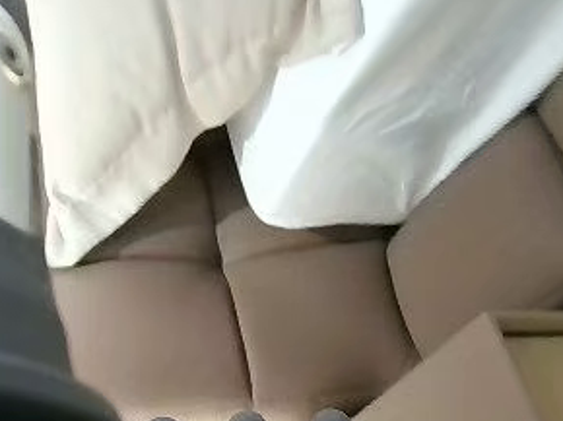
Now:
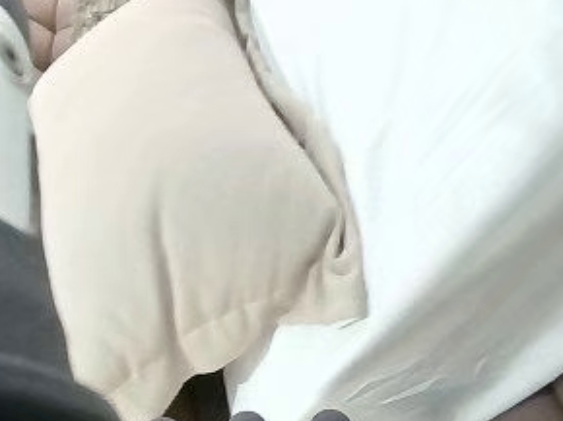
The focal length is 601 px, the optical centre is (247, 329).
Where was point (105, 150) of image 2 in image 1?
out of view
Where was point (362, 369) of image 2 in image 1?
[357, 98]
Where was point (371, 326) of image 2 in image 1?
[367, 47]
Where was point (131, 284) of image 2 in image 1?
[133, 30]
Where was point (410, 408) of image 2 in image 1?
[405, 139]
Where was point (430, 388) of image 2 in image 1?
[422, 119]
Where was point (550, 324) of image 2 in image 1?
[538, 35]
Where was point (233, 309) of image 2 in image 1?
[235, 50]
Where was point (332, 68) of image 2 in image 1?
out of view
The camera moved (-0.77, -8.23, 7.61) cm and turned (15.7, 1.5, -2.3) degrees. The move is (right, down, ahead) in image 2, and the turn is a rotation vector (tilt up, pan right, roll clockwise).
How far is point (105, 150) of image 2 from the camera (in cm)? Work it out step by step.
Same point in image 1: out of view, so can't triangulate
Depth ~ 66.3 cm
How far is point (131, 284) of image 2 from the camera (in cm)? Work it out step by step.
Same point in image 1: (133, 30)
Lens distortion: too large to triangulate
Depth ~ 59.5 cm
